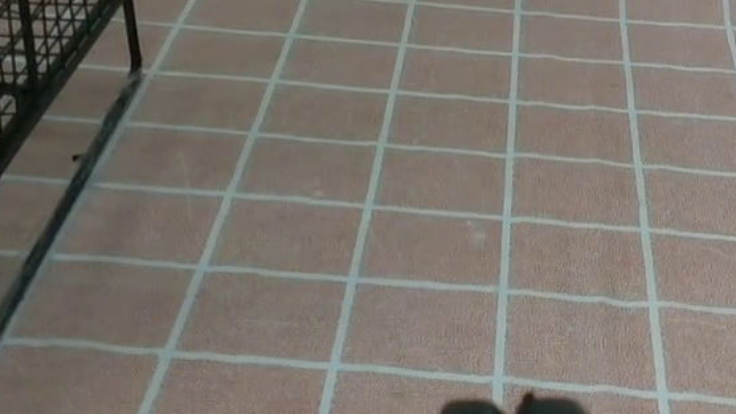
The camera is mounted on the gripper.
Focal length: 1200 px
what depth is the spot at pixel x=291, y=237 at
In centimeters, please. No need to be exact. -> I'd say 41 centimeters.
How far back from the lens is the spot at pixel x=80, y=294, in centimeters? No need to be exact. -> Looks like 38 centimeters.
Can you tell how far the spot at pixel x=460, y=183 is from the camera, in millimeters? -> Maybe 432 millimeters.
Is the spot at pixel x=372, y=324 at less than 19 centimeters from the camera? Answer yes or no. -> No.
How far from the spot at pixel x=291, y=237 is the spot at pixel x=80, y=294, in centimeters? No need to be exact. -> It's about 7 centimeters.
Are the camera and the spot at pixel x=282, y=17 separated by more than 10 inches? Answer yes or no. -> Yes.
